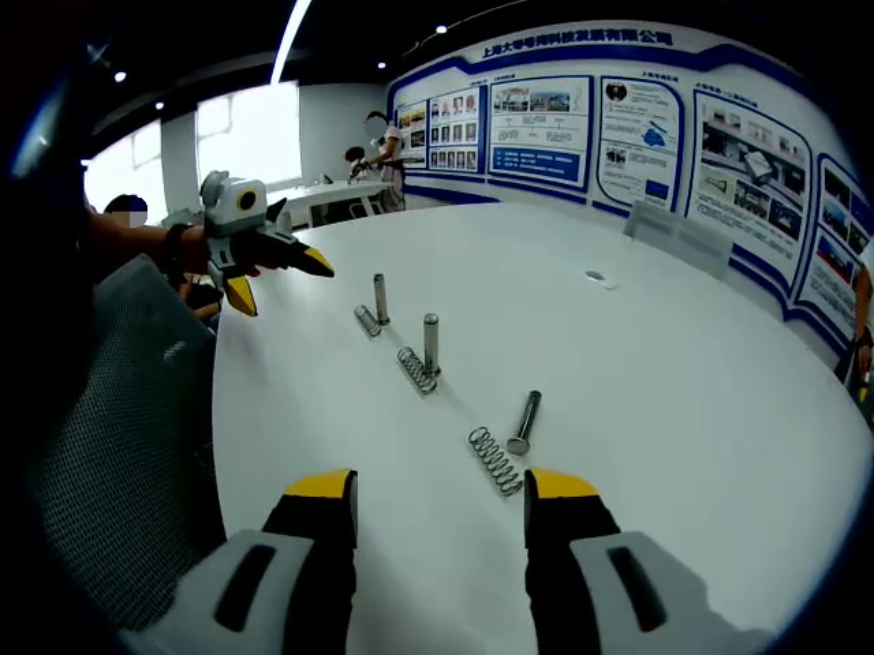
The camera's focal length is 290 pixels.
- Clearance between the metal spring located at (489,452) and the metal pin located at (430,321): 6.7 centimeters
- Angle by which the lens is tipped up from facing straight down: 57 deg
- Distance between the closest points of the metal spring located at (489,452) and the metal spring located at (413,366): 5.4 centimeters
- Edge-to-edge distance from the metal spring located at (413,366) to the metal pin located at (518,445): 7.6 centimeters
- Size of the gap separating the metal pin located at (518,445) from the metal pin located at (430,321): 8.2 centimeters
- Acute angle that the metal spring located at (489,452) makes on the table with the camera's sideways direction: 67 deg
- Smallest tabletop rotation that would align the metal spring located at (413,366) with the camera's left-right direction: 60 deg
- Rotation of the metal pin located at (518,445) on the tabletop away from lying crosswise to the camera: 65 deg
